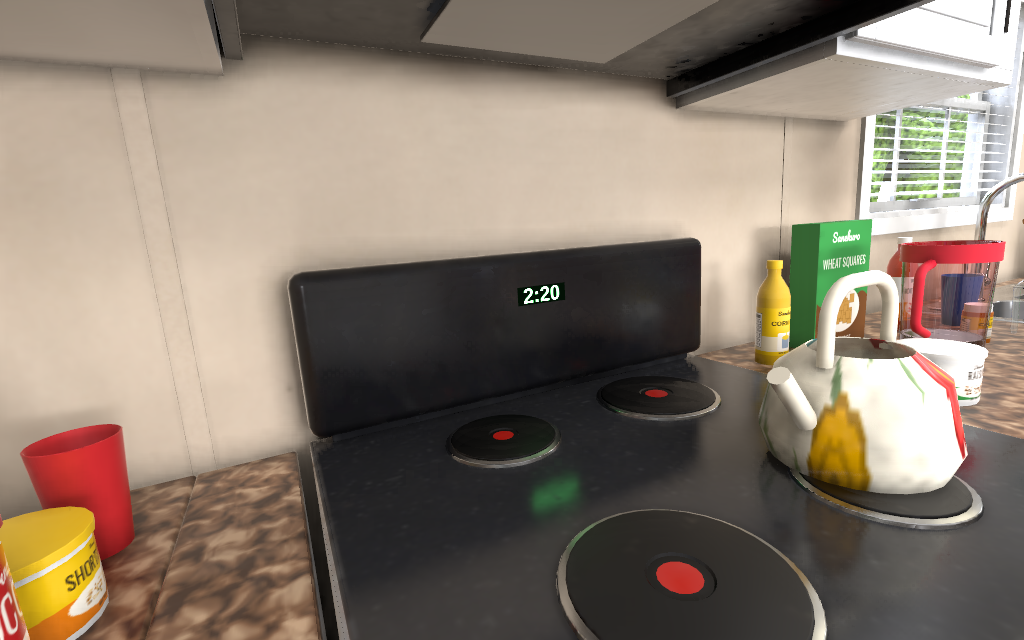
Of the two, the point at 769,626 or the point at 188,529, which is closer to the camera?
the point at 769,626

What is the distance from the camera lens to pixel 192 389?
626 millimetres

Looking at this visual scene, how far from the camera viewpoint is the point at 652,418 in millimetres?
689

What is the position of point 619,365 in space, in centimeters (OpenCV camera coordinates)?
(20.0, 8.5, 88.0)

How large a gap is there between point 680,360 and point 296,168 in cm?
77.5

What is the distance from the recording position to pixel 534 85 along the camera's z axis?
79.0 centimetres

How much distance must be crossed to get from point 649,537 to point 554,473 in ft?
0.51

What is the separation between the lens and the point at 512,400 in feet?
2.65

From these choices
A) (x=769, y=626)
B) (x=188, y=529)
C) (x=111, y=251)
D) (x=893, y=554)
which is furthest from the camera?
(x=111, y=251)

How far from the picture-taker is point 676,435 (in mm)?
635

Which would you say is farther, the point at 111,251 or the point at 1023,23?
the point at 1023,23

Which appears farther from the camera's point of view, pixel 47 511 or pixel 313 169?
pixel 313 169

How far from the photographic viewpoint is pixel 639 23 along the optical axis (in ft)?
2.00

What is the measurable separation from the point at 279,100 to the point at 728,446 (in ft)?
2.41

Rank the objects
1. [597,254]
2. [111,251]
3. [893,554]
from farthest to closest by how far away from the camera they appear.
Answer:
[597,254]
[111,251]
[893,554]

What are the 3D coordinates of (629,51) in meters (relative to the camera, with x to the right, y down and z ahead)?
(0.185, -0.422, 0.744)

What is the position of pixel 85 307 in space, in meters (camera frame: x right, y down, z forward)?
(-0.510, -0.015, 0.567)

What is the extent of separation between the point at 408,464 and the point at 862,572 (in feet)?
1.54

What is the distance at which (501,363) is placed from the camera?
76.5 cm

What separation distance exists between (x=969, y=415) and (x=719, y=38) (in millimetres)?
650

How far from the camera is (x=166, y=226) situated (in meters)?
0.59

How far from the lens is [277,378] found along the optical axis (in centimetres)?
67.3

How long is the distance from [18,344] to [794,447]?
0.87 meters
